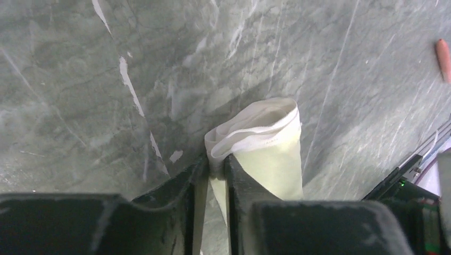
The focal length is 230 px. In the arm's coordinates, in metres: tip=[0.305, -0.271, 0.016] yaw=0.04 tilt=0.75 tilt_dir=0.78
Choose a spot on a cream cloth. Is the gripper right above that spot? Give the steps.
Cream cloth: at (259, 135)
Spot straight below the gripper: (210, 152)
Gap right in the picture ≈ 0.024 m
Gap up in the picture ≈ 0.014 m
Picture right, in the arm's axes = (cos(yaw), sin(yaw)) = (cos(0.04), sin(0.04)) = (0.999, 0.040)
Picture up, in the arm's axes = (-sin(yaw), cos(yaw)) = (-0.040, 0.999)
Move = gap right × picture right + gap up × picture up = 0.024 × (0.999, 0.040) + 0.014 × (-0.040, 0.999) = (0.023, 0.015) m
New position = tip + move = (0.305, -0.271) + (0.023, 0.015) = (0.328, -0.256) m
Distance to move = √(0.023² + 0.015²) = 0.027 m
Lined up (within 0.02 m)? 0.027 ≥ 0.02, so no
